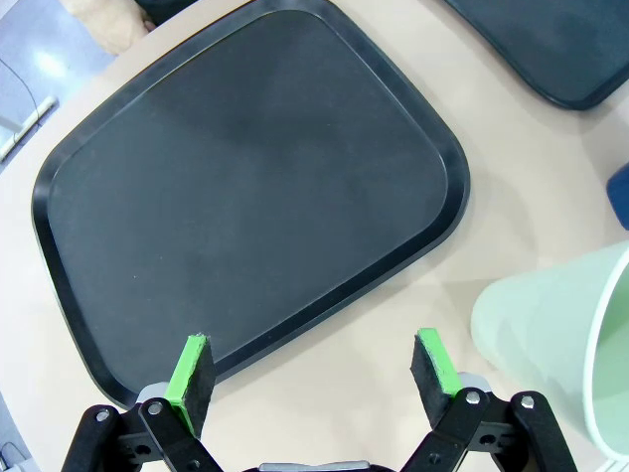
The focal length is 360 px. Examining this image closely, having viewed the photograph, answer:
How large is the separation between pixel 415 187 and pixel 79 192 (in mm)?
291

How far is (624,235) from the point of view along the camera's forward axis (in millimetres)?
230

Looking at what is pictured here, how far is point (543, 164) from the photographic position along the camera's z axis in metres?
0.247

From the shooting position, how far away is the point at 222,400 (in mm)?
247

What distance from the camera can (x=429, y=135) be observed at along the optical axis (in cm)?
25.3

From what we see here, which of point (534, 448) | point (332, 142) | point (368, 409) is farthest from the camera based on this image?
point (332, 142)

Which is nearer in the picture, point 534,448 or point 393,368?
point 534,448

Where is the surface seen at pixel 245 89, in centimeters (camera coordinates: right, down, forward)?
(-5.6, -12.0, 27.6)

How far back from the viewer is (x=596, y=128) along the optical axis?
9.62 inches

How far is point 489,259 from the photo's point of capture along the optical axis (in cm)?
24.2

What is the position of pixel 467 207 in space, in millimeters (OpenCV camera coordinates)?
(113, -22, 249)

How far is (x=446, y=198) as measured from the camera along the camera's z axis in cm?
24.8

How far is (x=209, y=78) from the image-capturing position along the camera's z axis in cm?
28.1

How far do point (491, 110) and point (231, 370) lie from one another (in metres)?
0.282

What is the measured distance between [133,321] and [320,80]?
0.803 ft

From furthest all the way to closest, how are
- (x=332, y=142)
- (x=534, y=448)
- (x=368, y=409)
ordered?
(x=332, y=142) → (x=368, y=409) → (x=534, y=448)

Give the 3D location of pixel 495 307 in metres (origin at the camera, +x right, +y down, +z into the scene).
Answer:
(0.109, 0.043, 0.195)

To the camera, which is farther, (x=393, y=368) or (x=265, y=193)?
(x=265, y=193)

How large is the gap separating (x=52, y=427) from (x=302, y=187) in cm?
34.6

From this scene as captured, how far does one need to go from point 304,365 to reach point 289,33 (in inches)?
10.71

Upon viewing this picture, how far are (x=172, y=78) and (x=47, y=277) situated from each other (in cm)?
22.4

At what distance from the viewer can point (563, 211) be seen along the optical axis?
0.240 m
